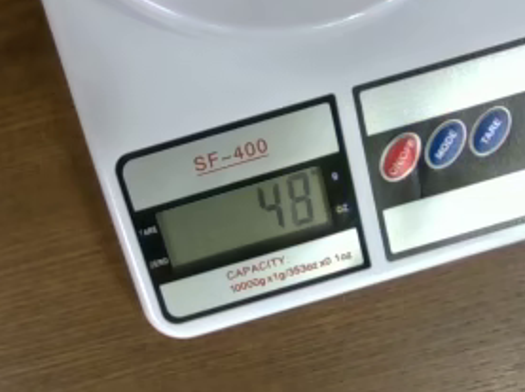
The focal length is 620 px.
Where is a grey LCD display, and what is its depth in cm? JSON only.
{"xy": [273, 209], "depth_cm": 19.1}
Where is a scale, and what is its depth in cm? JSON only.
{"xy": [328, 74], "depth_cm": 18.1}
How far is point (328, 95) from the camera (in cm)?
18.2
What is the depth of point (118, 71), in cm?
17.7
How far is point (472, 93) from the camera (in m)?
0.185
